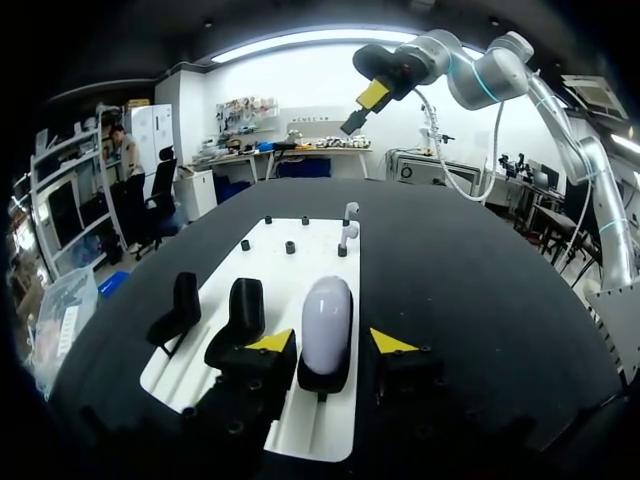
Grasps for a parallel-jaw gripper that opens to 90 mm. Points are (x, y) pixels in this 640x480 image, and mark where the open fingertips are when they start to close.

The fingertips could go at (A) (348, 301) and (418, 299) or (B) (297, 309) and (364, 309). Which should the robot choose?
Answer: B

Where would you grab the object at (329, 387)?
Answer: [[283, 342], [366, 342]]

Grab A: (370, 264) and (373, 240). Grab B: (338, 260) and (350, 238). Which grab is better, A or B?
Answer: B

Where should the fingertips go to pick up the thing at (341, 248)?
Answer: [[326, 251], [369, 248]]

